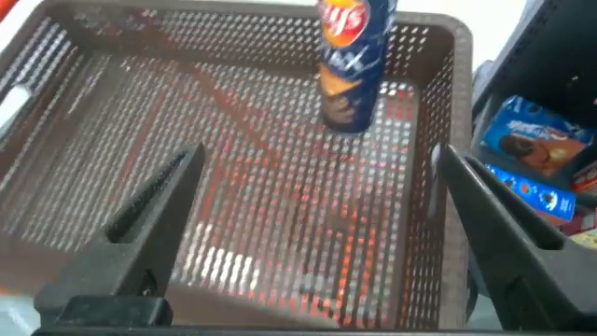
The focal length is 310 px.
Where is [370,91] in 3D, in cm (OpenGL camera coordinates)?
(6.9, 7.7, -28.7)

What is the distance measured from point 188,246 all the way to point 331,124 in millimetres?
208

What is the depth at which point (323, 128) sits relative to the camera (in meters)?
0.377

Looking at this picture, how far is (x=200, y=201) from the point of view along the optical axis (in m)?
0.363

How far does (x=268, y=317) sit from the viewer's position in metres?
0.301

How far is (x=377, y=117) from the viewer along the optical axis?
1.223 ft

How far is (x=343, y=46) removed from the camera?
23.8cm

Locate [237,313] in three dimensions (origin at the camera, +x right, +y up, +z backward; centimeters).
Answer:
(-6.0, -13.9, -30.0)

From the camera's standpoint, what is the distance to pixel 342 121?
32.8 centimetres

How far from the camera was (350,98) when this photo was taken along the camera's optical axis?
0.956 ft

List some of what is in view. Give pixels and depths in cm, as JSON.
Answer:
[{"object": "can", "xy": [353, 64], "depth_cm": 25.3}]

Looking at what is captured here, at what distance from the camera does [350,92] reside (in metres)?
0.284
